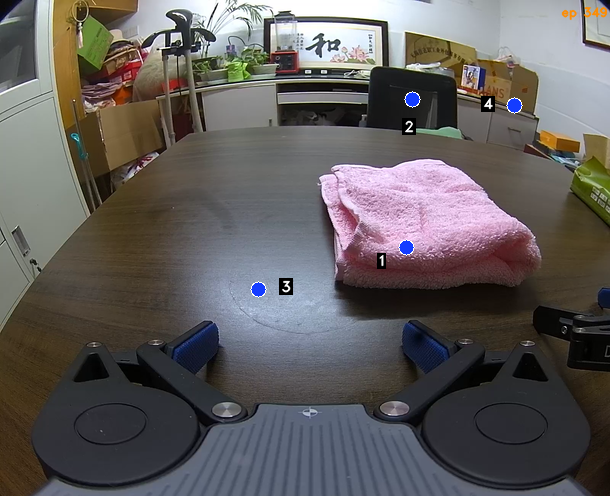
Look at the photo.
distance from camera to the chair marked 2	45.3 in
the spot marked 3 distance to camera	7.4 in
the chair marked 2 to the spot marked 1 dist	51.2 in
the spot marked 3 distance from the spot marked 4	79.2 in
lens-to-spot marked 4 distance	50.9 in
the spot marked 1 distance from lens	6.8 in
